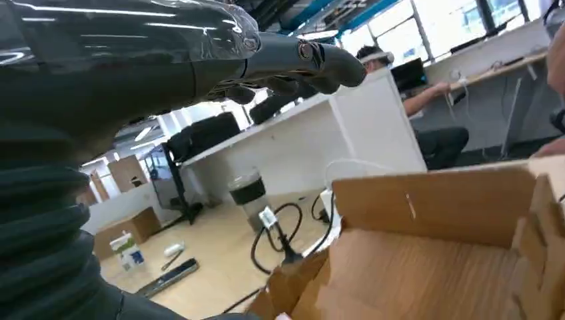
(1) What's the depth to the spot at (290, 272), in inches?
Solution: Roughly 12.0 in from the viewpoint.
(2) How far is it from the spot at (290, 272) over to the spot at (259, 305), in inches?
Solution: Approximately 1.8 in.
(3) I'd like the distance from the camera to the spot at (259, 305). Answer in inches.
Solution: Maybe 11.1 in.
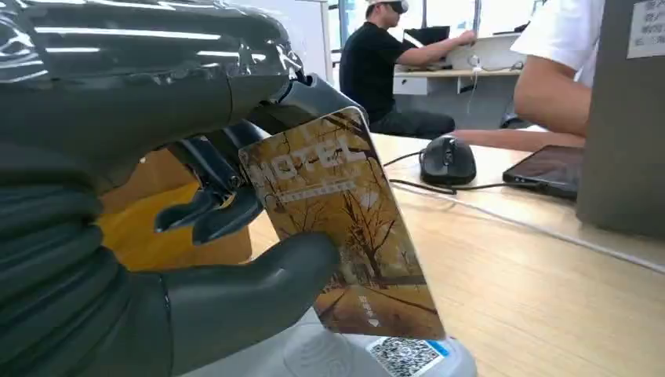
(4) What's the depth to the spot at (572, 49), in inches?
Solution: Roughly 21.9 in from the viewpoint.
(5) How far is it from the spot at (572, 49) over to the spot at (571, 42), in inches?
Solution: Approximately 0.4 in.
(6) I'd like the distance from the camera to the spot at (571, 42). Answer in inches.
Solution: Maybe 21.8 in.
